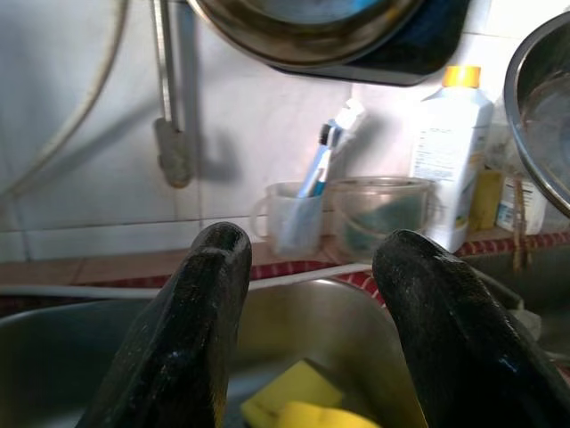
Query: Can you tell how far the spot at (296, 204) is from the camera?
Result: 40.6 cm
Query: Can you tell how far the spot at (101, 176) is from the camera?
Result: 39.4 cm
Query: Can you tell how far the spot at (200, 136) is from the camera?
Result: 41.3 cm
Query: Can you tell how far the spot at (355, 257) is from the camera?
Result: 40.8 cm
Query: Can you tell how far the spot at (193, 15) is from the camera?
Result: 37.0 cm
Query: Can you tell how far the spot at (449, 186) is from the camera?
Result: 42.9 cm
